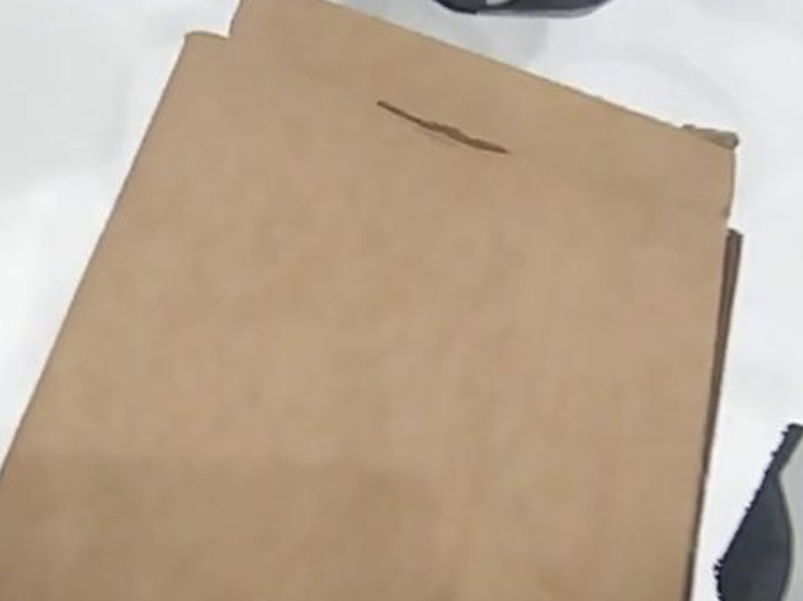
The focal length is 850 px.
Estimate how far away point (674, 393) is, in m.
0.109
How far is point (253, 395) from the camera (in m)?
0.097
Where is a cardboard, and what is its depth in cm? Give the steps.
Location: (367, 423)
Endpoints: (82, 284), (704, 463)
Size in the image = √((704 - 82)² + (463 - 284)²) = 647 px
Actual size ≈ 8.0 cm
Distance = focal length · actual size / size in the image = 850 · 8.0 / 647 = 10.5 cm
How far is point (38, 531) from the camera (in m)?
0.089
